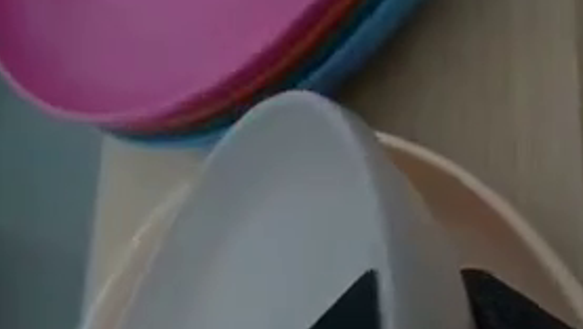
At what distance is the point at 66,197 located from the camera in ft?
6.995

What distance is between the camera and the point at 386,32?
0.173 metres

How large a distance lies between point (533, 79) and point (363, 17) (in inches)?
1.79

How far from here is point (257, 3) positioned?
192mm

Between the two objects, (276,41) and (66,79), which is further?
(66,79)

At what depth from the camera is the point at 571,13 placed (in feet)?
0.546

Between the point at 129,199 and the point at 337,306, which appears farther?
the point at 129,199

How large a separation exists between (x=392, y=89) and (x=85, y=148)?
205.1 cm

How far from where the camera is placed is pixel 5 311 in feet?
7.235

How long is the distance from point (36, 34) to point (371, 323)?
189mm

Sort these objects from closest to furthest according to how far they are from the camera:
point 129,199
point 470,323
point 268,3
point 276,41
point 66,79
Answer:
point 470,323 → point 276,41 → point 268,3 → point 66,79 → point 129,199

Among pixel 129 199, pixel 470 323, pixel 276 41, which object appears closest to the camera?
pixel 470 323

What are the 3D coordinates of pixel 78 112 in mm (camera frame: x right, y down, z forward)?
(-58, -14, 198)

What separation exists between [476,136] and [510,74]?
1.8 cm

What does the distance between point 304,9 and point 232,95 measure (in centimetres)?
2.8

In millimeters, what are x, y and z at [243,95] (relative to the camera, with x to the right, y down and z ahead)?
(-12, -17, 174)

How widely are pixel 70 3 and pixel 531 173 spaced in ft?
0.534

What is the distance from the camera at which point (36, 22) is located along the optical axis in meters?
0.239

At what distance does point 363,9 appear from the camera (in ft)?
0.552

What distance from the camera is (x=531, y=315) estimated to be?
0.275 feet

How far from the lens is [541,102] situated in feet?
0.539

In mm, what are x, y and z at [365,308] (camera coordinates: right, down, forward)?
(10, 18, 86)

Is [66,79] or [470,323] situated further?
[66,79]
